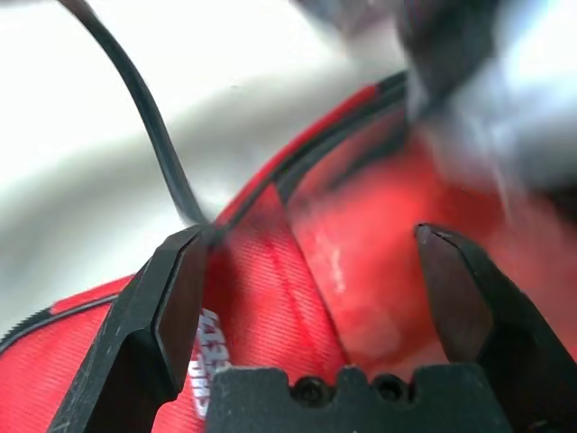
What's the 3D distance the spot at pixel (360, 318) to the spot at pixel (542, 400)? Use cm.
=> 5.6
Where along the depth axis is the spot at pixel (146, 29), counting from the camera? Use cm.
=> 16.5
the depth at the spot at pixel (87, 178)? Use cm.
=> 15.2
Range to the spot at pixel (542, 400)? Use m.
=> 0.068
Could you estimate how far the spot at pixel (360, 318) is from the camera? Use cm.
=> 11.8
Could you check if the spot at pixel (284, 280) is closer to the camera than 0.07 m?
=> no
